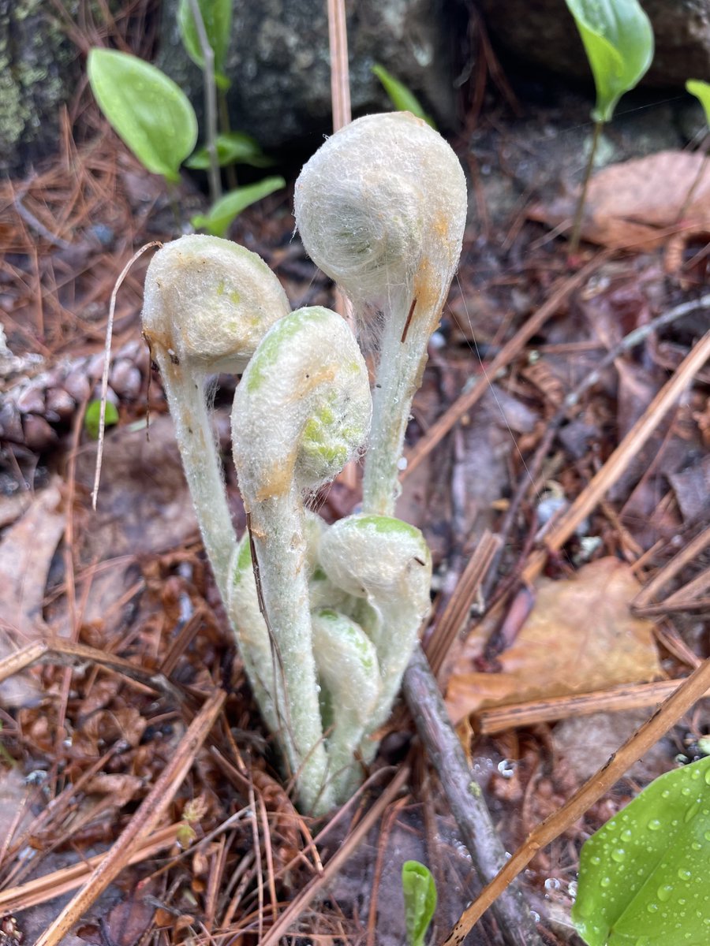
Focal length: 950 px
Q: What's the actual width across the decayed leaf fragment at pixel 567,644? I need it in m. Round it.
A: 0.03 m
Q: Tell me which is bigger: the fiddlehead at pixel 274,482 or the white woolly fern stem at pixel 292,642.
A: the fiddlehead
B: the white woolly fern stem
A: A
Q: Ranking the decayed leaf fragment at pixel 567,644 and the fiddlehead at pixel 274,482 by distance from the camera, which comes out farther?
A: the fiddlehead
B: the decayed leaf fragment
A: B
